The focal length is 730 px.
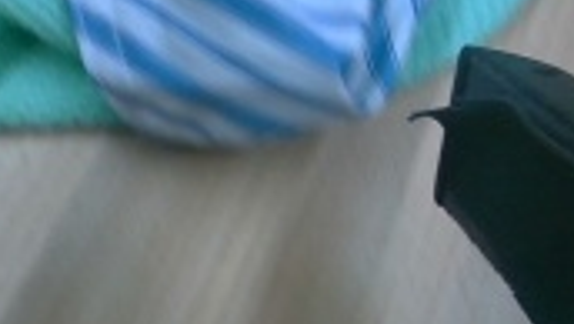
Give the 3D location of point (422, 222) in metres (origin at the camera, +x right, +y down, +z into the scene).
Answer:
(0.023, 0.010, 0.137)

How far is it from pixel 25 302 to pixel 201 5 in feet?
0.193

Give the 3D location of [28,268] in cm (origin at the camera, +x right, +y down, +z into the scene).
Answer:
(-4.5, 1.9, 12.1)

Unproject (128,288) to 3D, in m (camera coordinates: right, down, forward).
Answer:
(-0.027, 0.022, 0.124)

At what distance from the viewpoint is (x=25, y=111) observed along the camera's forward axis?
12.9 cm

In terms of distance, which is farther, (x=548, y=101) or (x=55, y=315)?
(x=55, y=315)

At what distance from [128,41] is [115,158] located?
0.076 feet

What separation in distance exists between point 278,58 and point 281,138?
2.5 centimetres

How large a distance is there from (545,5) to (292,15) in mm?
68

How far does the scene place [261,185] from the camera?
134mm

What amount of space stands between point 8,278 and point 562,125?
8.8cm

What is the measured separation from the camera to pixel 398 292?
132 mm

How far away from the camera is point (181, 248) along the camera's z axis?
127 millimetres

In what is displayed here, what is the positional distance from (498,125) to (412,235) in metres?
0.044

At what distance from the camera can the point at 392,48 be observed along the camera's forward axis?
0.420 feet

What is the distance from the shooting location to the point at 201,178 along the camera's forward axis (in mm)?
133

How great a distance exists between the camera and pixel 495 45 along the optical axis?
0.153 meters

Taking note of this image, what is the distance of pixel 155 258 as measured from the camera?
0.413ft

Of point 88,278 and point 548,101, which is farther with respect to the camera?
point 88,278

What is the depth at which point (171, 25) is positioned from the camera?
0.121m
